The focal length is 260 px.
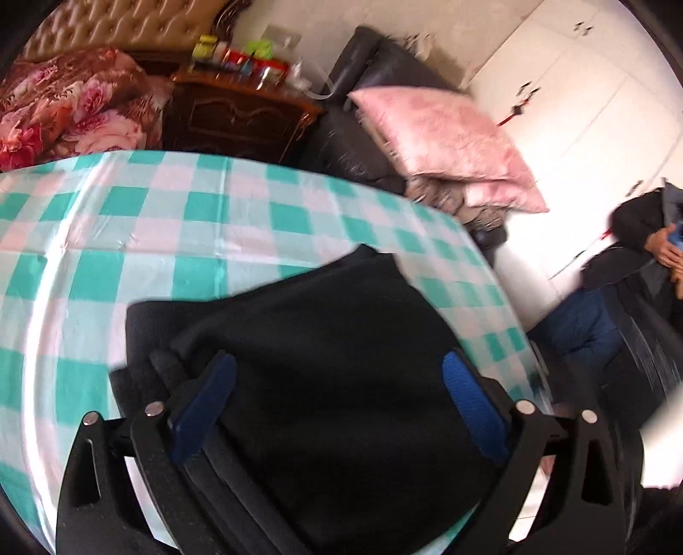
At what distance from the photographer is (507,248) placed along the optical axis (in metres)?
1.065

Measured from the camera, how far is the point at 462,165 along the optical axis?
67.6 centimetres

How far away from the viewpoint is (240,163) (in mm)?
375

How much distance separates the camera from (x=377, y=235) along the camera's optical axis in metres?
0.433

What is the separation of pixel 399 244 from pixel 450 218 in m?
0.323

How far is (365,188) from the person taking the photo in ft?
1.697

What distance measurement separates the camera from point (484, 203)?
2.708 feet

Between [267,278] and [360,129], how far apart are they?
73.2 cm

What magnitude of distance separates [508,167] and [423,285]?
25.24 inches

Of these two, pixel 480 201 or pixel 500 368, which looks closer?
pixel 500 368

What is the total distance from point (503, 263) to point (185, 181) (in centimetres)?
125.8

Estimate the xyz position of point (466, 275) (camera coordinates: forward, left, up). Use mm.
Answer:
(517, -266, 10)

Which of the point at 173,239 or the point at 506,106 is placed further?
the point at 506,106

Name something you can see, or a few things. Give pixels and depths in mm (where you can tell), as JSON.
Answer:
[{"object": "seated person", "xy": [632, 273]}, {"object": "dark nightstand", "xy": [238, 115], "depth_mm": 732}, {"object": "floral quilt", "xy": [73, 103]}, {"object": "black pants", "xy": [325, 341]}, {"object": "pink pillow", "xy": [448, 141], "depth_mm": 652}, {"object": "green-and-white checked tablecloth", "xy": [170, 238], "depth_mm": 246}]

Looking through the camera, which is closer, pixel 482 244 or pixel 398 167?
pixel 398 167

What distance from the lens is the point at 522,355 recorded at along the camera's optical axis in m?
0.454

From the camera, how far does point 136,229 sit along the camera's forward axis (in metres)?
0.228

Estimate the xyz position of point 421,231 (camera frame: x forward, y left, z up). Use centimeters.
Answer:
(52.9, -16.9, 10.2)
